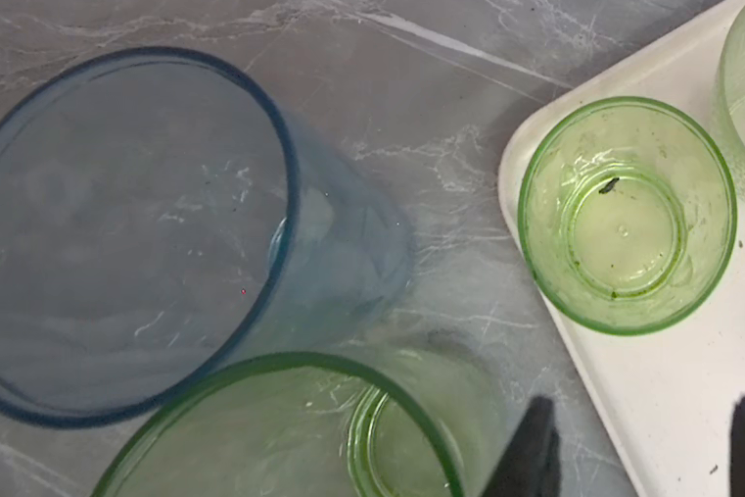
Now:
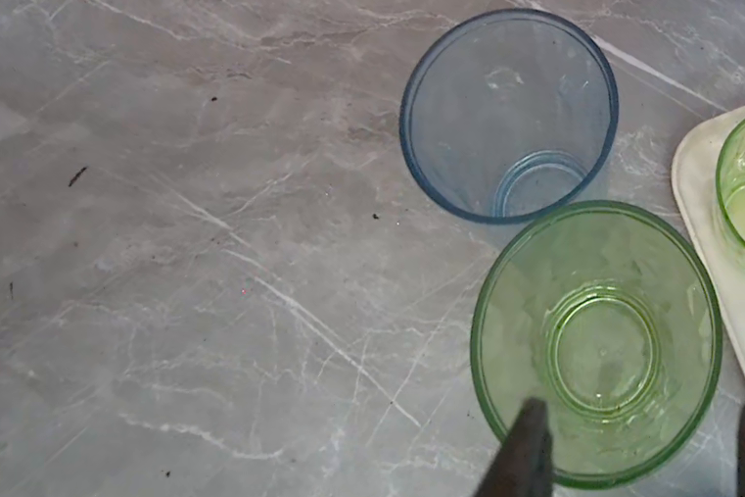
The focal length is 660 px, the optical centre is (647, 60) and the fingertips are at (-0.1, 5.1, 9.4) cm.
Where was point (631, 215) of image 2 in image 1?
[315, 362]
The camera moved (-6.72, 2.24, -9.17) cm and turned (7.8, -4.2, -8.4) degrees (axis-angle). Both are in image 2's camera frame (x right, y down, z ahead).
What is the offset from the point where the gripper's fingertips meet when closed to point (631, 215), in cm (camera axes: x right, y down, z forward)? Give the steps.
Same point in image 1: (315, 362)
Lens distortion: small
With the camera's turn undone = (315, 362) rotated by (-7.8, 4.2, 8.4) degrees = (305, 412)
Parallax in x = 305 - 631 = -326 px
Pixels from centre = 305 - 647 = -342 px
Depth = (focal length * move right - pixels from centre * move ahead) / parallax = (660 * (-6.72) - (-342) * (-9.17)) / (-326) = (-4435.2 - 3136.14) / (-326) = -7571.34 / (-326) = 23.2 cm
Right of the camera ~ -0.6 cm
Down from the camera ~ 5.1 cm
Offset = (right, down, depth) - fingertips = (-0.6, 5.1, 23.2) - (-0.1, 5.1, 9.4) = (-0.5, 0.0, 13.8) cm
Between the fingers? no
